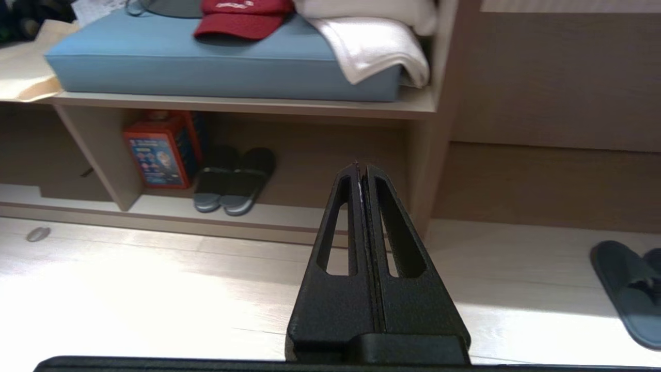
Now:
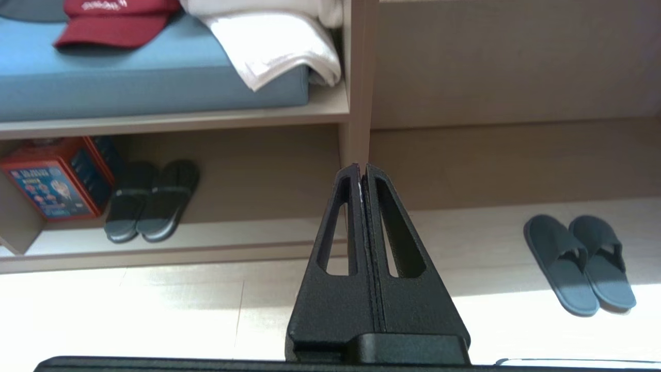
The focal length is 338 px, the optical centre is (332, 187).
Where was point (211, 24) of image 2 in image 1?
[320, 25]
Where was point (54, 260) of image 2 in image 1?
[149, 220]
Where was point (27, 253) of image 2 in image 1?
[129, 211]
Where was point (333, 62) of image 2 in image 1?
[424, 66]
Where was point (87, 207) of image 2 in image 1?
[180, 178]
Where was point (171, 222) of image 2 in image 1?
[249, 200]
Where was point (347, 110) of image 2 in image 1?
[432, 110]
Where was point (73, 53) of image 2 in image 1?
[207, 42]
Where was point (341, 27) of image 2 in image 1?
[432, 36]
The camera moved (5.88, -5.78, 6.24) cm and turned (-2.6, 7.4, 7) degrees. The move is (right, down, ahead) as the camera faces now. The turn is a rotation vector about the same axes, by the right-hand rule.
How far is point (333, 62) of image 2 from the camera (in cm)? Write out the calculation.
Same point in image 1: (424, 66)
Lens distortion: small
Without the rotation = (424, 66) rotated by (2.6, -7.4, -7) degrees = (364, 44)
Shift in x = 364 - 333 = 31 px
Pixels from centre = 364 - 332 = 32 px
Depth = (focal length * move right - pixels from centre * move ahead) / shift = (338 * 5.88 - 32 * 6.24) / 31 = (1987.44 - 199.68) / 31 = 1787.76 / 31 = 57.7 cm
